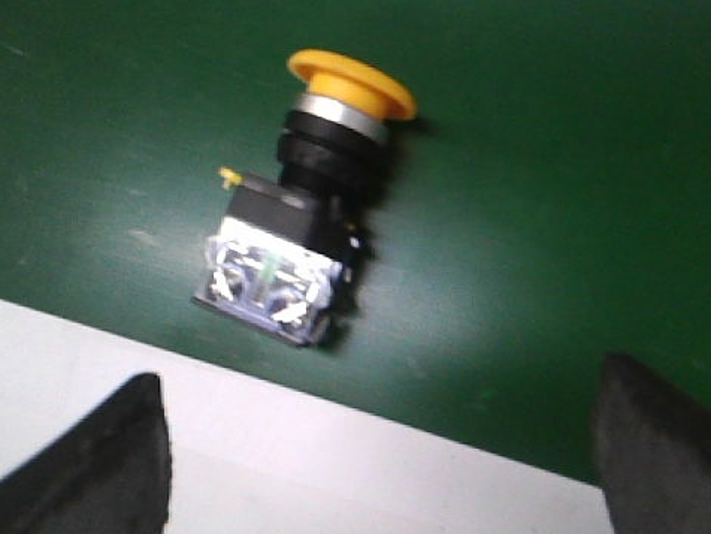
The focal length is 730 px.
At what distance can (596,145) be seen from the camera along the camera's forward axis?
0.206 meters

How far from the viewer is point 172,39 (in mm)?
231

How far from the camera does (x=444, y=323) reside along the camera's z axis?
207 mm

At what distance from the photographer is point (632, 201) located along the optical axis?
0.203m

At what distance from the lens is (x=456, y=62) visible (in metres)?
0.216

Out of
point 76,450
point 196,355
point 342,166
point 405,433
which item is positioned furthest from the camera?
point 405,433

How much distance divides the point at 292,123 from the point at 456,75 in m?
0.054

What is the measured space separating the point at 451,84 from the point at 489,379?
87mm

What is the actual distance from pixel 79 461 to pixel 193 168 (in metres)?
0.146

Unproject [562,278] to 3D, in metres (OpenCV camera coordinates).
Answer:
(0.058, 0.003, 0.204)

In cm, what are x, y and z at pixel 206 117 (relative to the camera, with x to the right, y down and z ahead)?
(-4.6, -4.6, 22.6)

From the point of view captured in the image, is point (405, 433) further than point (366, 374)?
Yes

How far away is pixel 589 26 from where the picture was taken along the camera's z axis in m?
0.211

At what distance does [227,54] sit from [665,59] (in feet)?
0.431

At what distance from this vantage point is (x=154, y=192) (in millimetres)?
225

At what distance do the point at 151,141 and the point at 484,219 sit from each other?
0.105 m

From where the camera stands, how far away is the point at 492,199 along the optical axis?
20.9 cm

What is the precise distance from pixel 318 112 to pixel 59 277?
0.318ft

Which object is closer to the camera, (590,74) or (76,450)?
(76,450)

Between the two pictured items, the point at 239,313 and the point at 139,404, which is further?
the point at 239,313

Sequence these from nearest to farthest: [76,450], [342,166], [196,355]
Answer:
[76,450], [342,166], [196,355]

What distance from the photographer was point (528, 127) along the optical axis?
21.0 cm

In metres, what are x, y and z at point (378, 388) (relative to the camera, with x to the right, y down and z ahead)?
(0.007, 0.034, 0.208)
